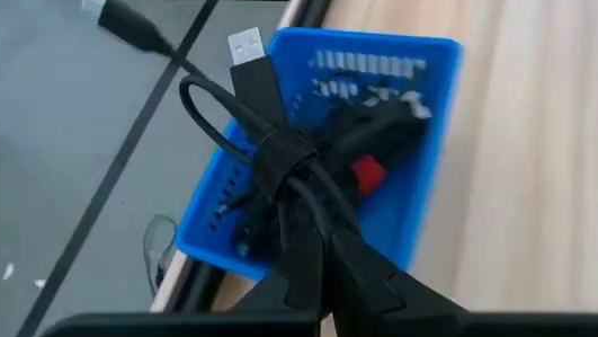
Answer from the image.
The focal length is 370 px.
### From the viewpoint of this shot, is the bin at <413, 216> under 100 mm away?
no

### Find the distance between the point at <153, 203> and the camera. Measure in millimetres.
1269 mm

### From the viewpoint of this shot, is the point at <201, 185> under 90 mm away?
no

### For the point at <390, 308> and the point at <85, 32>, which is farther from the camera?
the point at <85, 32>

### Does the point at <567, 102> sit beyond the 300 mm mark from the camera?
no

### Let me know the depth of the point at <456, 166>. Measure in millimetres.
226 mm

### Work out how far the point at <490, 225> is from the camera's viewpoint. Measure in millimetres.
205 mm

